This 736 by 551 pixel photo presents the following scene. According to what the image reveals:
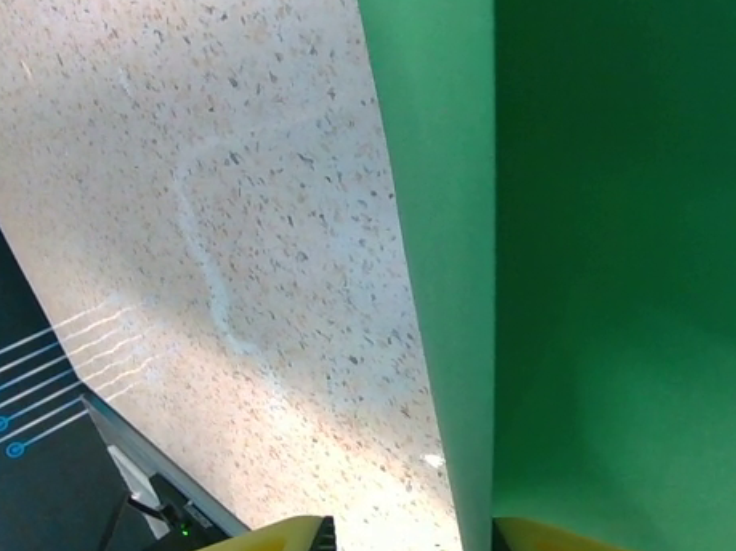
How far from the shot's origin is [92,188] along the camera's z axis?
336 millimetres

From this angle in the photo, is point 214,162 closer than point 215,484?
Yes

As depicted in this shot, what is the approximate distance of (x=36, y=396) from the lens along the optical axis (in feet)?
2.381

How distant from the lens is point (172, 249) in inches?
11.18

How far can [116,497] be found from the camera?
80.2 centimetres

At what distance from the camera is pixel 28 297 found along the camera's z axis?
2.328 ft

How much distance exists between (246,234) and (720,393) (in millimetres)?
161

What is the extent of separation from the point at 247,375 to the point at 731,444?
21.8 cm

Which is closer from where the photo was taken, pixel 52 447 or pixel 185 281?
pixel 185 281

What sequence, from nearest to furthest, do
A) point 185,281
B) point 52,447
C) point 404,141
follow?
1. point 404,141
2. point 185,281
3. point 52,447

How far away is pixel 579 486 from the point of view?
126 mm

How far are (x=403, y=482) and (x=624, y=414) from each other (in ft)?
0.384

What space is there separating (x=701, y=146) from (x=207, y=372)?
28.3 centimetres

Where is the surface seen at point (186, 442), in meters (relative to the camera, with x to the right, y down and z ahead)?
(-0.128, 0.119, 0.443)

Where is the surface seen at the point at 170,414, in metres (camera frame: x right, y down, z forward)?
(-0.136, 0.096, 0.435)

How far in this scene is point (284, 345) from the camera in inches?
9.40

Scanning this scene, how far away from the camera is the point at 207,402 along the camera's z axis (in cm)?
35.3

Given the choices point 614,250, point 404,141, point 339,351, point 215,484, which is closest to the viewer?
point 614,250

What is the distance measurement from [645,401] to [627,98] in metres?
0.053

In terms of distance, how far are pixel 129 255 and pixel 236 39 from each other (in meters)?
0.198

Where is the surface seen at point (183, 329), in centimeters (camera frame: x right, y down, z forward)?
(-9.4, 2.8, 32.6)

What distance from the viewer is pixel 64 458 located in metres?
0.754

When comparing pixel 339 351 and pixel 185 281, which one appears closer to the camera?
pixel 339 351
